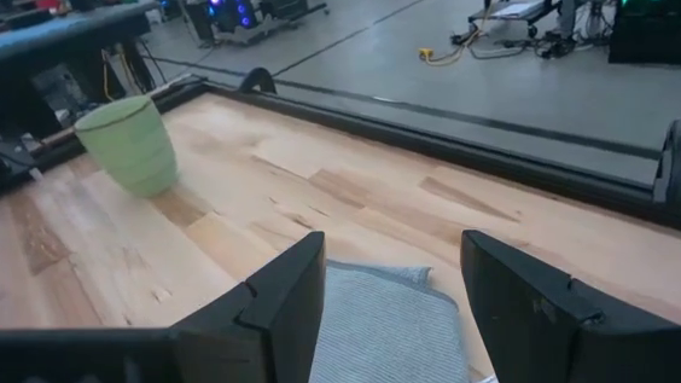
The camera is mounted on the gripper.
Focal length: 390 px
Prompt: how far left-right is the green mug seen at 122,134 relative to the hand
Give it in cm. Answer in JSON. Positive means right.
Response: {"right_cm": -26.9}

Prompt: What advance is still needed to bring the fingertips level with the grey cloth seen at 391,349, in cm? Answer in JSON.
Response: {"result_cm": 9.1}

Prompt: Give the up/down error between the gripper's forward axis and the grey cloth seen at 391,349, measured in the wrist camera view. Give it in cm. Answer in JSON. Positive means down.
Response: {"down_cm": 12.8}

Prompt: What's the forward offset of the green mug seen at 122,134 from the fingertips along the tool axis, in cm? Answer in JSON.
Response: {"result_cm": 32.1}

